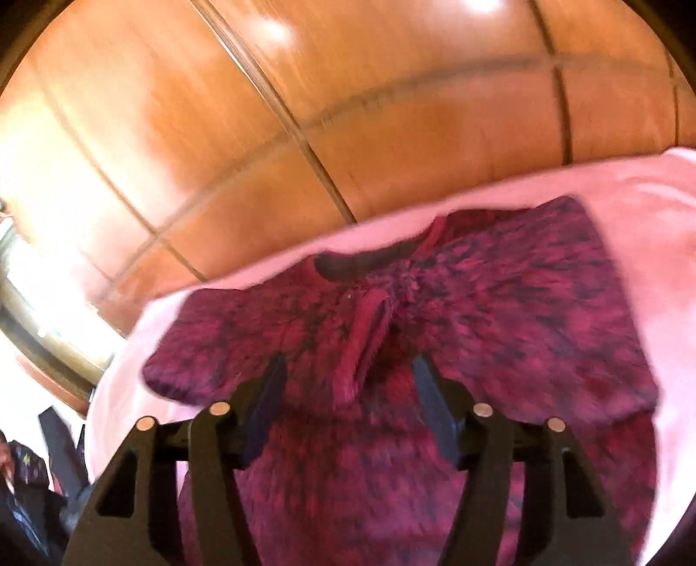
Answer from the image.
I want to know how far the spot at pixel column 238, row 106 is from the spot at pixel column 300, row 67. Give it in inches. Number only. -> 4.0
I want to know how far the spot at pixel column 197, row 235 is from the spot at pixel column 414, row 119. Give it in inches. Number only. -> 16.7
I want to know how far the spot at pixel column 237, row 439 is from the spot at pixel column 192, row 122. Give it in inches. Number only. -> 16.6
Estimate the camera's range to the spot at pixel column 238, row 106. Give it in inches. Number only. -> 11.0
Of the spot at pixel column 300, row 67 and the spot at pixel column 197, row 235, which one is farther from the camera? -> spot at pixel column 197, row 235
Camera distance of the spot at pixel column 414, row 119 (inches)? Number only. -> 10.8
